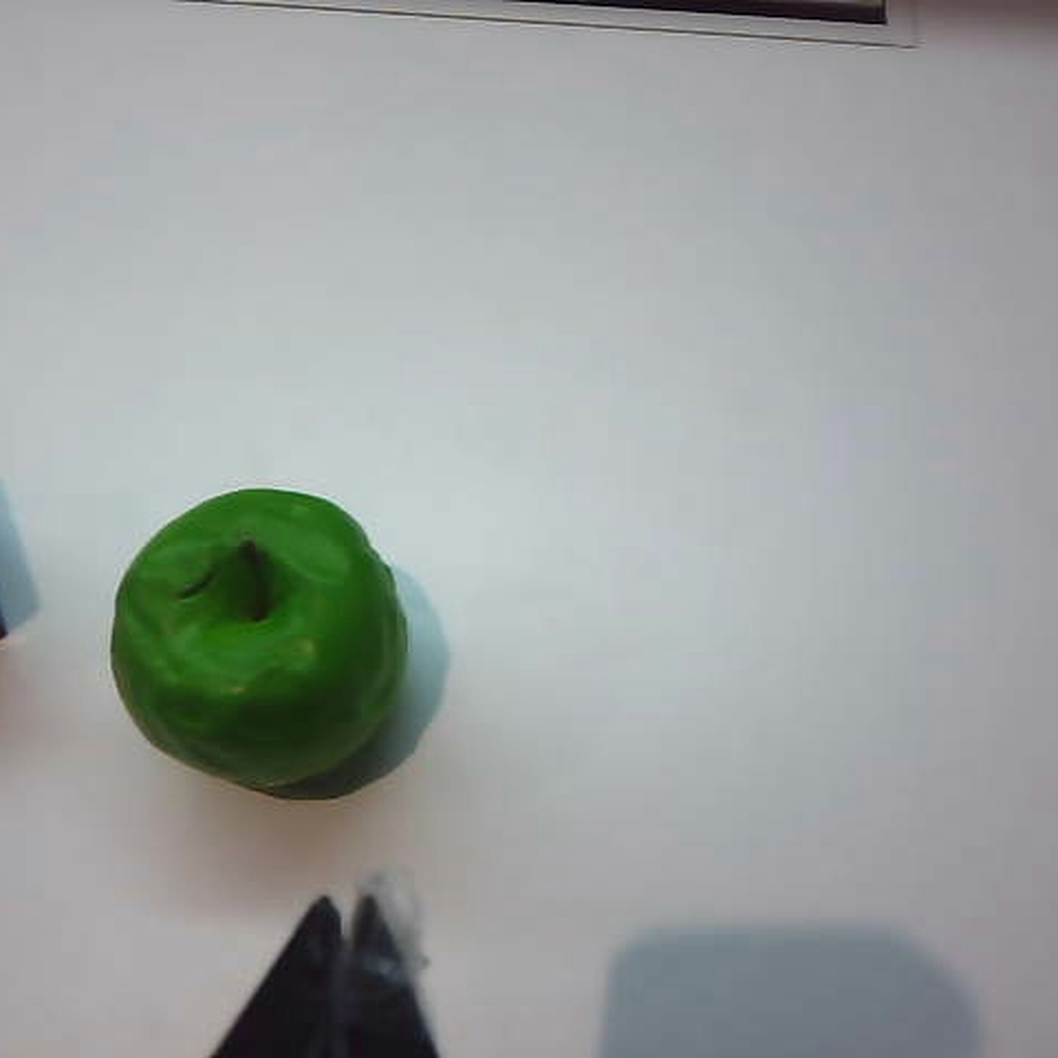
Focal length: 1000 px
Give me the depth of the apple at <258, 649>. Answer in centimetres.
Close to 24.9 centimetres.

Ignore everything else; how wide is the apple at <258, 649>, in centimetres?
Just about 7.5 centimetres.

